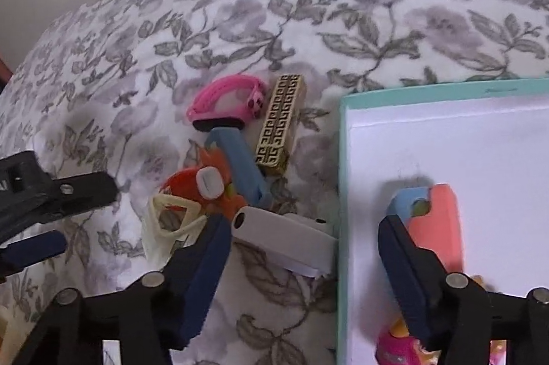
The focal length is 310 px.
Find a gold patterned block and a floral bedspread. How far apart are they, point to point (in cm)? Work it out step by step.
Gold patterned block: at (281, 130), depth: about 21.6 cm
Floral bedspread: at (397, 4), depth: about 27.5 cm
Difference in the image plane: about 16.6 cm
Depth difference = 27.5 - 21.6 = 5.9 cm
Distance = sqrt(difference in the image plane^2 + depth difference^2) = sqrt(16.6^2 + 5.9^2) = 17.6 cm
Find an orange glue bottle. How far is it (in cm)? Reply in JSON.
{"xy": [205, 186], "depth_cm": 17.8}
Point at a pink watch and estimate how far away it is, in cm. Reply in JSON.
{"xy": [228, 100], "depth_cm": 26.3}
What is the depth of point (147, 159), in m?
0.252
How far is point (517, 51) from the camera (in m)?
0.217
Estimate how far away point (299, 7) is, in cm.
30.6
